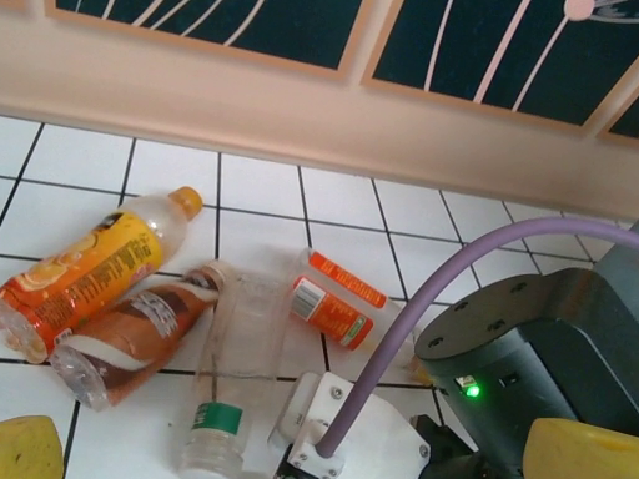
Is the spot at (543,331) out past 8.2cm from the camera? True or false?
true

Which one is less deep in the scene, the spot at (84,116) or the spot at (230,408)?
spot at (230,408)

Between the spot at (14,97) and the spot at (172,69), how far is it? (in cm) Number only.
18.7

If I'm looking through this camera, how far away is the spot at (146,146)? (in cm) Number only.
56.4

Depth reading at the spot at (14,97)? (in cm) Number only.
55.1

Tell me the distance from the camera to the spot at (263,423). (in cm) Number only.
37.8

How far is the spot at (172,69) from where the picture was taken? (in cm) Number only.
55.9

